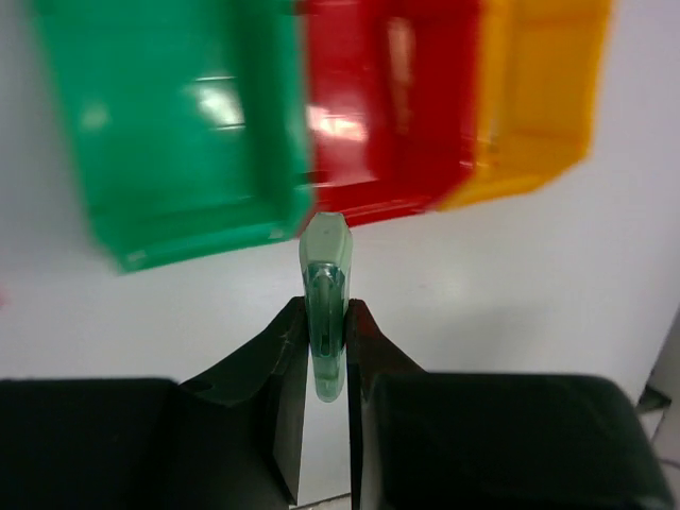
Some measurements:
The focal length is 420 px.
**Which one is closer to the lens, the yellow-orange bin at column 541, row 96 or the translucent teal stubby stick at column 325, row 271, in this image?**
The translucent teal stubby stick

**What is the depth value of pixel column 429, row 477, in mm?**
30 millimetres

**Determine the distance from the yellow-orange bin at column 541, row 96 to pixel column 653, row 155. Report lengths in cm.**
23 centimetres

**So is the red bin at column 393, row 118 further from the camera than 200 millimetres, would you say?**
Yes

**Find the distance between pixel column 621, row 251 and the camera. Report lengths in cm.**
53 centimetres

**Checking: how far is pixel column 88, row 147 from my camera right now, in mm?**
254 millimetres

